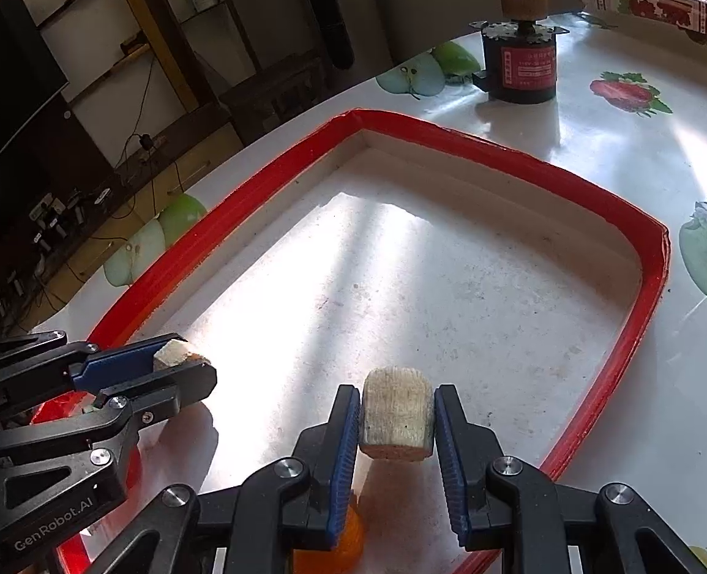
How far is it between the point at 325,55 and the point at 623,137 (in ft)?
5.958

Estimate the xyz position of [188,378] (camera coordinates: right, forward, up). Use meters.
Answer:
(-0.070, 0.145, -0.037)

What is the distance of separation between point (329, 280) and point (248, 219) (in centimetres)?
7.1

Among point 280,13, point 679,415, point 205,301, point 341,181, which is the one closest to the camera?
point 679,415

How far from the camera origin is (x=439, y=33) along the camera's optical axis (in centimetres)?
147.7

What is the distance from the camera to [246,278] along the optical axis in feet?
0.680

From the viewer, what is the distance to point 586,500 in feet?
0.199

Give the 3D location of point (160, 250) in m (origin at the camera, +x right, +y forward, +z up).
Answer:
(-0.137, 0.241, 0.026)

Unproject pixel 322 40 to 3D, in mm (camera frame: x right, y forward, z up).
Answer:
(-179, 1544, 1194)

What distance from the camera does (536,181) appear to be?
16.4cm

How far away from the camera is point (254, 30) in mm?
1514

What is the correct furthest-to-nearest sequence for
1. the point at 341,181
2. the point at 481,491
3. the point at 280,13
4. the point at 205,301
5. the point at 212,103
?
the point at 212,103 > the point at 280,13 > the point at 341,181 > the point at 205,301 > the point at 481,491

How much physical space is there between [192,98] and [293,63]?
65.7 centimetres

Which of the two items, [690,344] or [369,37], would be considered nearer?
[690,344]

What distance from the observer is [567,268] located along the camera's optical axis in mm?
151

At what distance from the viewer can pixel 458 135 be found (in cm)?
18.7

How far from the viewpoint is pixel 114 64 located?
132.5 centimetres

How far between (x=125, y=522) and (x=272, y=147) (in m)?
0.252

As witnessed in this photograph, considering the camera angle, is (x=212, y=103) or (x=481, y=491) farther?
(x=212, y=103)

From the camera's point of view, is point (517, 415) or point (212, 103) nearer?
point (517, 415)

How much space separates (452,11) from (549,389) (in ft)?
5.825

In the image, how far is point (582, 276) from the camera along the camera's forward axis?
0.147 metres

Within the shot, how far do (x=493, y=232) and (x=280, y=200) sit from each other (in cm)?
12.8
